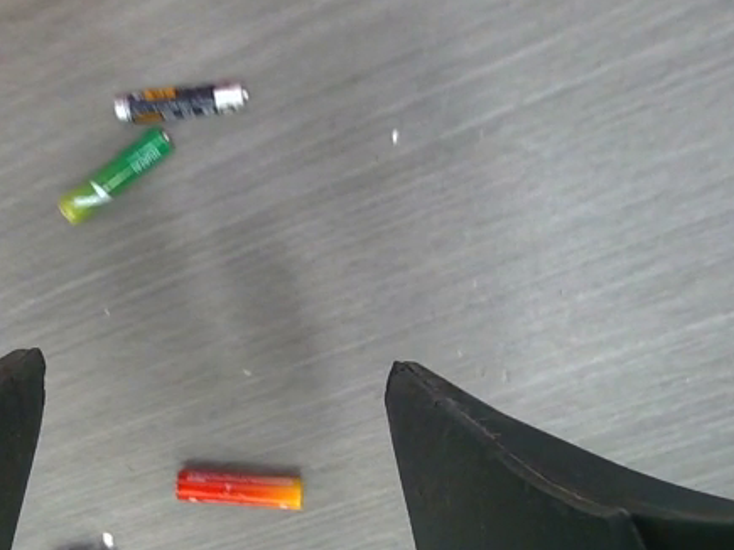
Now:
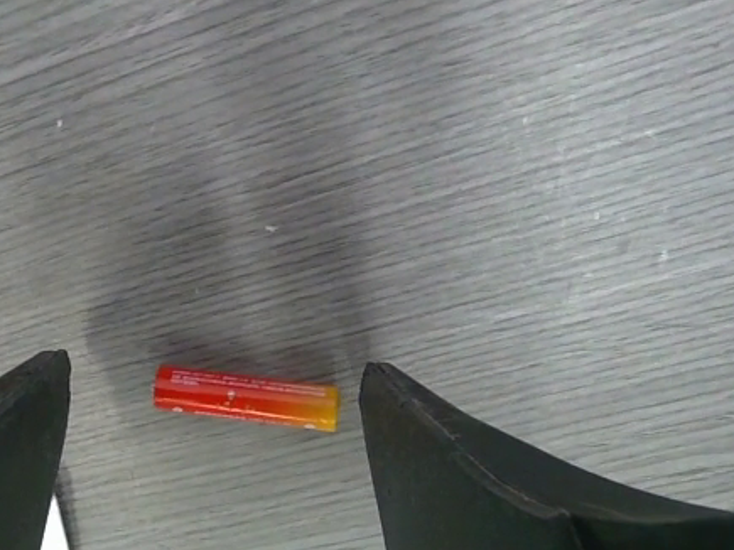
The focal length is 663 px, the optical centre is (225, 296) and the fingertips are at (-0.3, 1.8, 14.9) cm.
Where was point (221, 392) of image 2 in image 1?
[222, 485]
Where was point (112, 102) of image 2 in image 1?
[141, 297]
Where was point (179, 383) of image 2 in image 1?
[193, 481]
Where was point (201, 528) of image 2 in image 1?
out of view
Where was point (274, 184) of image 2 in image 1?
[253, 343]
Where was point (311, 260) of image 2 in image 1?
[280, 391]
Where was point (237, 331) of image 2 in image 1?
[230, 443]
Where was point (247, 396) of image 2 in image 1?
[239, 488]
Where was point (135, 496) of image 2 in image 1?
out of view
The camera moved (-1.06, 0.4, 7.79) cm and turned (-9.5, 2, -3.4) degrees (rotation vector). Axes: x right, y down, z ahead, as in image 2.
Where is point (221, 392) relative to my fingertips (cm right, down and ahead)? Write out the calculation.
In image 1: (222, 485)
Lens distortion: small
With the camera's turn undone = (222, 485) rotated by (9.5, -2, 3.4) degrees = (192, 370)
Shift in x = 192 - 221 = -29 px
Pixels from centre = 192 - 225 = -33 px
Depth = (focal length * move right - pixels from centre * move ahead) / shift = (663 * (-1.06) - (-33) * 7.79) / (-29) = (-702.78 - (-257.07)) / (-29) = -445.71 / (-29) = 15.4 cm
Right of the camera = (x - centre x) * depth / focal length = (221 - 225) * 15.4 / 663 = -0.1 cm
Down from the camera = (y - centre y) * depth / focal length = (392 - 296) * 15.4 / 663 = 2.2 cm
From the fingertips = (right, down, depth) - fingertips = (-0.1, 2.2, 15.4) - (-0.3, 1.8, 14.9) = (0.2, 0.4, 0.5) cm
Between the fingers? yes
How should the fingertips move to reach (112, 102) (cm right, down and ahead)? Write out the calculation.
In image 1: (141, 297)
Lens distortion: small
With the camera's turn undone = (141, 297) rotated by (9.5, -2, 3.4) degrees = (119, 180)
Shift in y = 180 - 102 = 78 px
Pixels from centre = 180 - 296 = -116 px
Depth = (focal length * move down - pixels from centre * move ahead) / shift = (663 * 0.4 - (-116) * 7.79) / 78 = (265.2 - (-903.64)) / 78 = 1168.84 / 78 = 15.0 cm
Right of the camera = (x - centre x) * depth / focal length = (112 - 225) * 15.0 / 663 = -2.6 cm
Down from the camera = (y - centre y) * depth / focal length = (102 - 296) * 15.0 / 663 = -4.4 cm
From the fingertips = (right, down, depth) - fingertips = (-2.6, -4.4, 15.0) - (-0.3, 1.8, 14.9) = (-2.3, -6.2, 0.1) cm
Between the fingers? no
